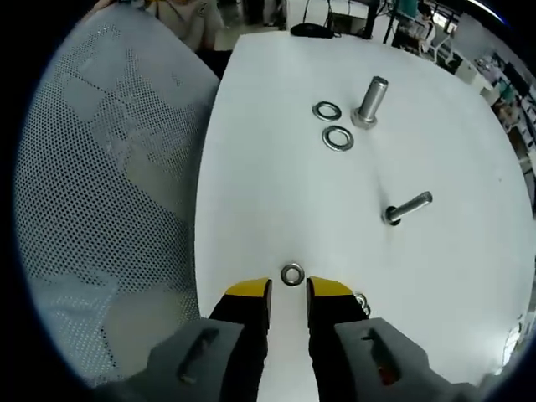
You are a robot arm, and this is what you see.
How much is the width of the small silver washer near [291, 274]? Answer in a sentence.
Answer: To fit around the small silver washer near [291, 274], the fingers should spread 2 centimeters.
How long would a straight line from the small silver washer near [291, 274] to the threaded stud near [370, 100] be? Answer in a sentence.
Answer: The small silver washer near [291, 274] and the threaded stud near [370, 100] sit about 19 centimeters from each other.
